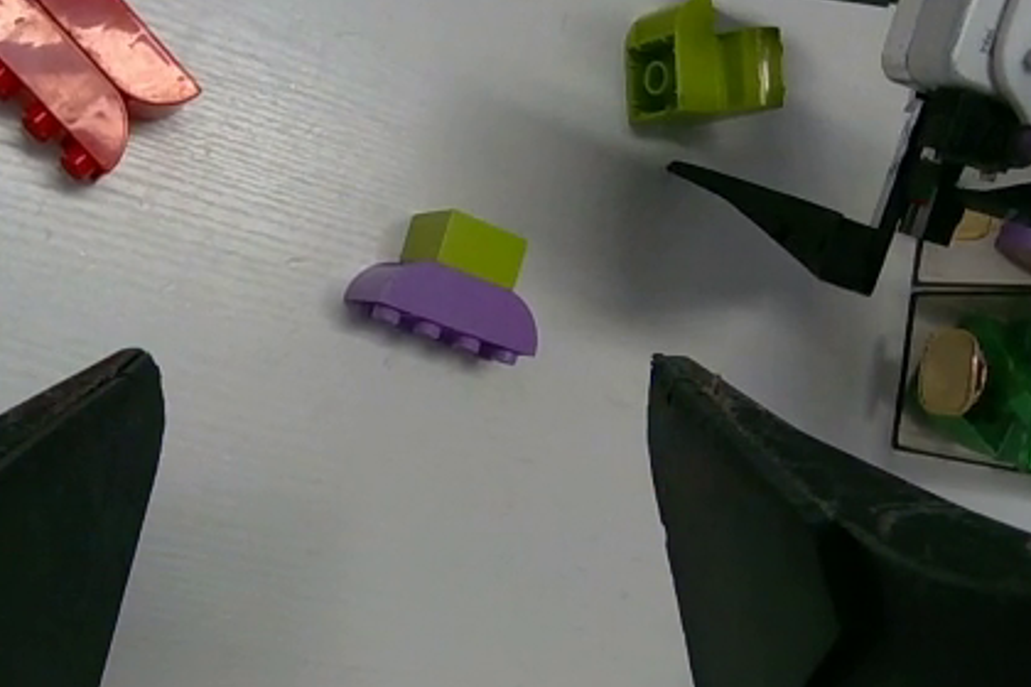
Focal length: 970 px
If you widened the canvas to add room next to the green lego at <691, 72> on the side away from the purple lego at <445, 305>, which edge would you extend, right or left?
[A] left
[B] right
[B]
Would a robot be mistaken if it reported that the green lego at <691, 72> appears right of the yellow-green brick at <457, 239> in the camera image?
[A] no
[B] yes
[A]
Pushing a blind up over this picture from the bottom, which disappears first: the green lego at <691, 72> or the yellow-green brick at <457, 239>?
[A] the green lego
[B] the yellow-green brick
[B]
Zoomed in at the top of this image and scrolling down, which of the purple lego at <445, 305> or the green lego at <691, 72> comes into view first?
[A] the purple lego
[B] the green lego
[B]
